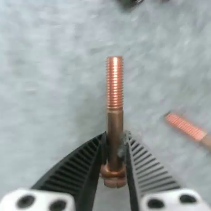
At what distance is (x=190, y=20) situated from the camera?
12.7cm

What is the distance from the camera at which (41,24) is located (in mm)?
202

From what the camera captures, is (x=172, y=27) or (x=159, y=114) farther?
(x=159, y=114)

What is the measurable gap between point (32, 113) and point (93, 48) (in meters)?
0.125

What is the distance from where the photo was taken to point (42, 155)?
0.869ft

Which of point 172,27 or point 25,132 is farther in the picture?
point 25,132

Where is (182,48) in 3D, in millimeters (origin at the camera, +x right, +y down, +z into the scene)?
(53, -40, 134)

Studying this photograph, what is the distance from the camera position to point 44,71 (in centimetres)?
21.8

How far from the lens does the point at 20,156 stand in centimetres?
29.8

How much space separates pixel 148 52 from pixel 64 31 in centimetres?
8.6

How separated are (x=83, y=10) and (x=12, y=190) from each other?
1.025ft

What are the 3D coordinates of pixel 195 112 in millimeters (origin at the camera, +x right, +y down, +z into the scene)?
(65, 5, 140)

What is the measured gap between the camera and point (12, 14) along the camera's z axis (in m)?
0.222

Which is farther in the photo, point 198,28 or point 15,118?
point 15,118

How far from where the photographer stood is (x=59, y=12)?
18.6 cm

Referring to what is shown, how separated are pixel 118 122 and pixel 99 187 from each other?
0.134m

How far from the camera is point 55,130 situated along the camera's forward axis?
0.773 ft

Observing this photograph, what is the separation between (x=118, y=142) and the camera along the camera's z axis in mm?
120

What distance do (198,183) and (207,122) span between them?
53 millimetres

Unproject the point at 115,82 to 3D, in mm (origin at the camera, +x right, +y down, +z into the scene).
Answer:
(6, -14, 118)

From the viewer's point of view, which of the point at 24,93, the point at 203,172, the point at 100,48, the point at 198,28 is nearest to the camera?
the point at 198,28

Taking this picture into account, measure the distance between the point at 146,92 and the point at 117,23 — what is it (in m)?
0.059

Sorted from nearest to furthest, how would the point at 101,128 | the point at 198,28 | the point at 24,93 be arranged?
the point at 198,28 < the point at 101,128 < the point at 24,93
